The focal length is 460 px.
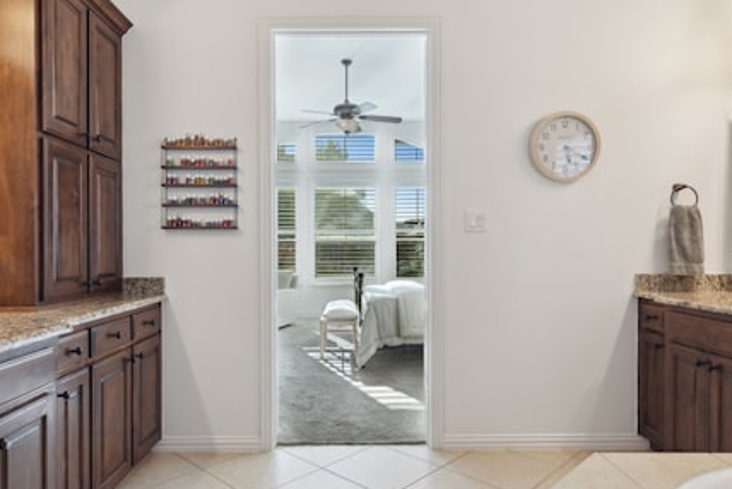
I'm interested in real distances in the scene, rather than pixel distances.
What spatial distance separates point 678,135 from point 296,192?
4676 millimetres

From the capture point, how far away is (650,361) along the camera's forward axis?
251 cm

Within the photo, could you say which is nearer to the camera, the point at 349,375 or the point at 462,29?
the point at 462,29

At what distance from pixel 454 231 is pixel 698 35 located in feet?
5.76

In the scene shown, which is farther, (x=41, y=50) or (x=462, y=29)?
(x=462, y=29)

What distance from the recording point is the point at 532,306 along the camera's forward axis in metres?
2.60

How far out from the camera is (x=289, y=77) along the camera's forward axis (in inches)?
197

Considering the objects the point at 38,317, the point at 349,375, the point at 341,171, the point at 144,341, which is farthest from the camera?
the point at 341,171

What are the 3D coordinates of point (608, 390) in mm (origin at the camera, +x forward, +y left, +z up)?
(2616, -1341, -817)

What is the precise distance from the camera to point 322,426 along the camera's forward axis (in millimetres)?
2848

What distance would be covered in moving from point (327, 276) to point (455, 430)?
4139mm

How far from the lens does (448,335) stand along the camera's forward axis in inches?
101

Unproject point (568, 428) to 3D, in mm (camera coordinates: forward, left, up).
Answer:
(2604, -1124, -1027)

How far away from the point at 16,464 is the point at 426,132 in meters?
2.25

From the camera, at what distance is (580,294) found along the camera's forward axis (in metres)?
2.62

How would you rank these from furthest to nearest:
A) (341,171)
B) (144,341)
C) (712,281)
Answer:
(341,171), (712,281), (144,341)

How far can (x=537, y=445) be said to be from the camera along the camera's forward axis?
8.48 ft

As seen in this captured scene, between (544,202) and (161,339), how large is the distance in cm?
222

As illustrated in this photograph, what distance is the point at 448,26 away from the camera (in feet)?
8.49

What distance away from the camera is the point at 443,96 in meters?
2.57

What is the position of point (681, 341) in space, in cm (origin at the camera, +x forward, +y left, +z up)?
(229, -152, -47)

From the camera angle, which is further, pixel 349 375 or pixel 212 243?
pixel 349 375

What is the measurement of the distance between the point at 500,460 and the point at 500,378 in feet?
1.38
